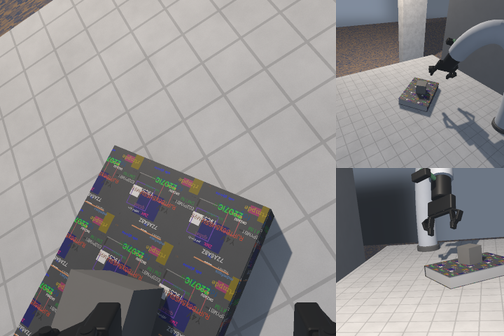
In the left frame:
Operator: Tell me how far into the scene the block seen at 108,289 sits, measured from the camera.
Robot: about 206 mm
Operator: Depth ordering question: the book seen at 160,245 in front of the surface at 61,154 relative to the camera?
Robot: yes
Operator: What is the distance between the camera and the surface at 69,109?
Robot: about 376 mm
